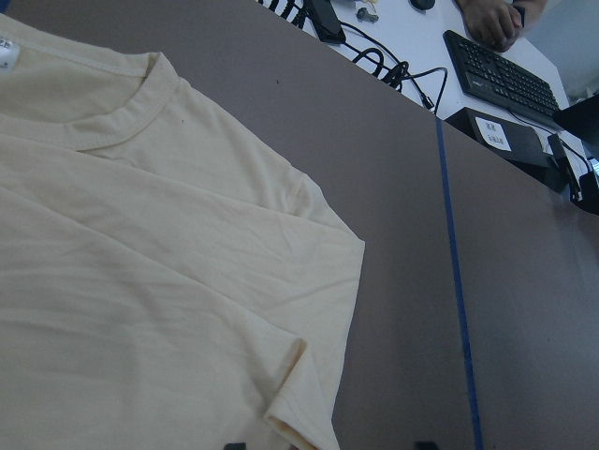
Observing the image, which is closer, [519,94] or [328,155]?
[328,155]

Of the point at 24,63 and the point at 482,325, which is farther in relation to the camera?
the point at 482,325

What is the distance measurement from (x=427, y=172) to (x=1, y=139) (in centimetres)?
36.6

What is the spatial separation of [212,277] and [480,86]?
774mm

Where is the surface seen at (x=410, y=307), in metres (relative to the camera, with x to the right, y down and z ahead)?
(0.091, 0.066, 0.359)

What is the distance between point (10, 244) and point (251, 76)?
21.4 cm

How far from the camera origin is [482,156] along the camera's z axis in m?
0.541

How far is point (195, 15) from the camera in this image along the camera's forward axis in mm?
332

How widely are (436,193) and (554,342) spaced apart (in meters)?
0.219

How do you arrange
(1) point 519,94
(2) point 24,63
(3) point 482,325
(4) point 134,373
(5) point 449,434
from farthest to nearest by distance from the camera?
(1) point 519,94
(3) point 482,325
(5) point 449,434
(2) point 24,63
(4) point 134,373

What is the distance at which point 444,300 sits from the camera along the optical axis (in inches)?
15.36

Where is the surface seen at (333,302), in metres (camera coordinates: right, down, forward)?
(0.023, 0.052, 0.302)

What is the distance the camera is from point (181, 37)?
316 mm

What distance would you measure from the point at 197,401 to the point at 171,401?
0.014 metres

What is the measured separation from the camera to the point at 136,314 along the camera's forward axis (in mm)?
225

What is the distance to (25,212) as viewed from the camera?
213 millimetres

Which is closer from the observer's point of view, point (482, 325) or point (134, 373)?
point (134, 373)

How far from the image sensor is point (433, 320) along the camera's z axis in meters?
0.371

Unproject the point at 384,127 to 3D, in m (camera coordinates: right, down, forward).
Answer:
(0.084, -0.100, 0.433)

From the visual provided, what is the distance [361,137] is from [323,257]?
14.5cm

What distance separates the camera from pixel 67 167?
0.233m

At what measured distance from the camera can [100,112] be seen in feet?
0.842

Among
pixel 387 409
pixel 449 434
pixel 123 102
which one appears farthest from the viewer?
pixel 449 434
